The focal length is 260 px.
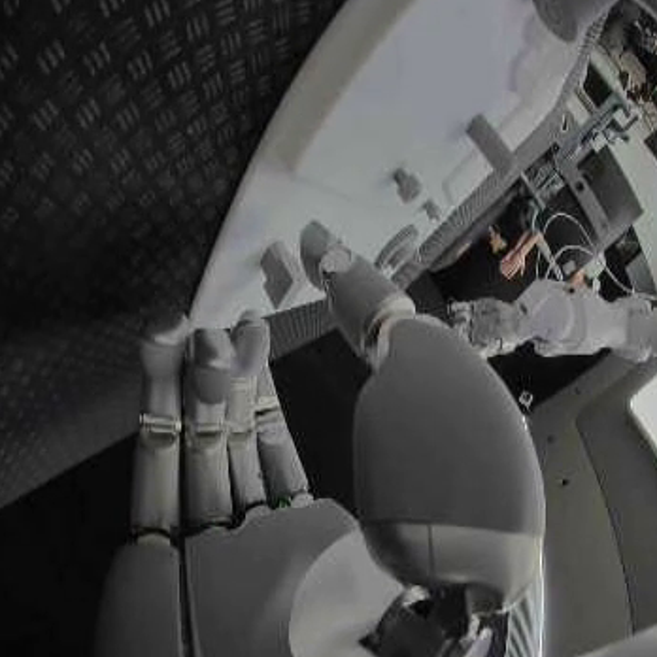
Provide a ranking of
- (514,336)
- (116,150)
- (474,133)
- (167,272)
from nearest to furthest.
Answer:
(116,150)
(167,272)
(474,133)
(514,336)

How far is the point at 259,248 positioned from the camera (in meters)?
0.128

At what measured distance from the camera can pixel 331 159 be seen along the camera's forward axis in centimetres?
9.1

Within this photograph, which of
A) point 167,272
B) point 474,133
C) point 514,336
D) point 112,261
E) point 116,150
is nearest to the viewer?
point 116,150

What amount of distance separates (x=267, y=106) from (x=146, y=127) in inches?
1.63

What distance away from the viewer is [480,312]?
0.399m

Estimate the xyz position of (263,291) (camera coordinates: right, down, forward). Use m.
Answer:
(-0.045, -0.021, 0.173)

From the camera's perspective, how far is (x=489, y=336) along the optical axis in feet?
1.245

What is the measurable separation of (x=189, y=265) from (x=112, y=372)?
7.2cm

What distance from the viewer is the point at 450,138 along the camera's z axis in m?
0.136

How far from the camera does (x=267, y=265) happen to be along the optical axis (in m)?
0.135

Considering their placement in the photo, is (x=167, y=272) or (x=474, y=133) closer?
(x=167, y=272)

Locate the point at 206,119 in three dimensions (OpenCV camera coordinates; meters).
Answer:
(-0.037, -0.054, 0.066)

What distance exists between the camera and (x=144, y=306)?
0.334 feet

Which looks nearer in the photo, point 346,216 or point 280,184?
point 280,184

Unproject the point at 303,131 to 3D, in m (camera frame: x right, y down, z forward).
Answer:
(-0.008, -0.054, 0.078)

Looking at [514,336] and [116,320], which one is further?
[514,336]

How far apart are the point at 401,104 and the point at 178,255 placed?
106mm

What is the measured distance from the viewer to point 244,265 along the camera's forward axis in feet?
0.430

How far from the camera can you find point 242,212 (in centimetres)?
9.9

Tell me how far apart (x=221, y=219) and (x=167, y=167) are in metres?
0.036

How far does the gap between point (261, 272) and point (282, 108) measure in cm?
8.5

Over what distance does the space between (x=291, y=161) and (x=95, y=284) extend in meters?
0.084
